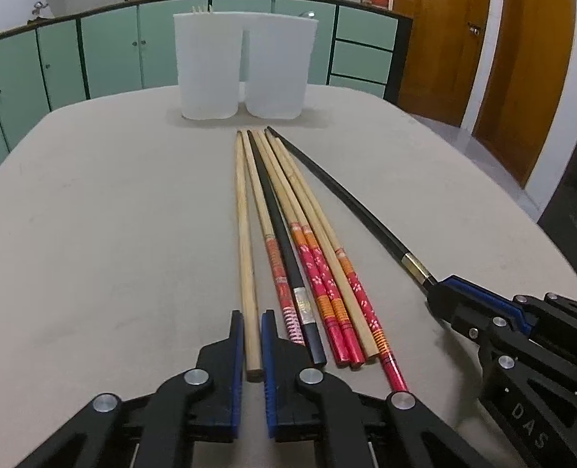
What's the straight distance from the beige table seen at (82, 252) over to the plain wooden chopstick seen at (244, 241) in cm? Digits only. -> 10
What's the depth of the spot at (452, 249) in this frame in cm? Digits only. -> 19
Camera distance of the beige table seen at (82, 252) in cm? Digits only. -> 15
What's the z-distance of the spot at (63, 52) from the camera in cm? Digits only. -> 119
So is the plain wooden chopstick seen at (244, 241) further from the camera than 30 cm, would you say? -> Nope.
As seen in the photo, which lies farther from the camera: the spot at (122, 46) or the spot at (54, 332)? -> spot at (122, 46)
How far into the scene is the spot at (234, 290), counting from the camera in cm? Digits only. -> 14
